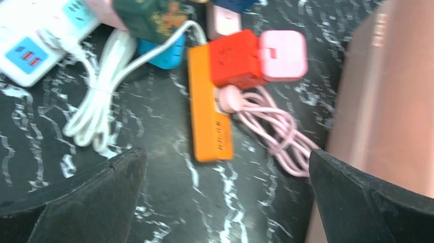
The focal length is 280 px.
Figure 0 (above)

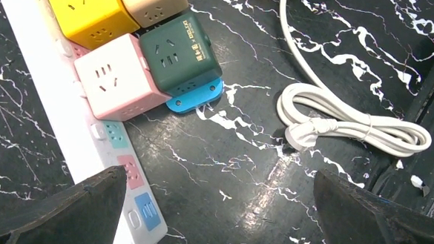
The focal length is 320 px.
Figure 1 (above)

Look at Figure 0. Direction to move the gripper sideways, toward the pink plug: right.
